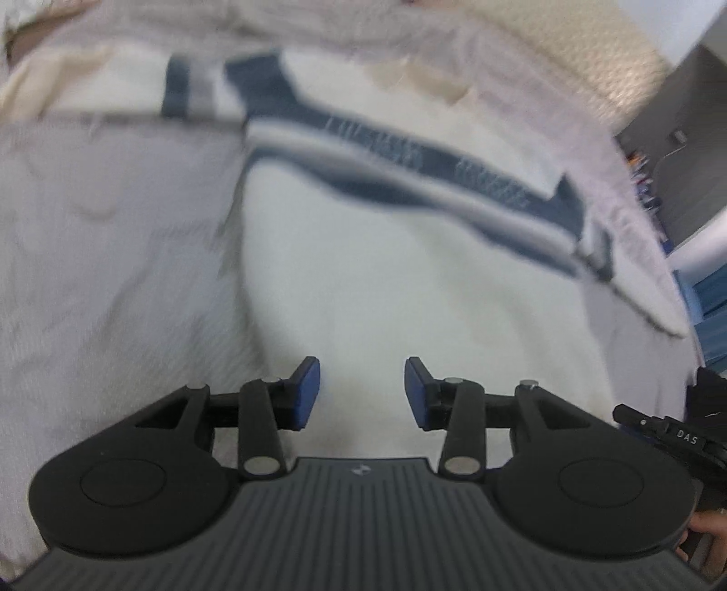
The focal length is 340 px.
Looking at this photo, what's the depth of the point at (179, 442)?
0.062 metres
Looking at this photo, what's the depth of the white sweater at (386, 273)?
0.314 metres
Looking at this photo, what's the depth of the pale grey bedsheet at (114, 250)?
0.245 metres
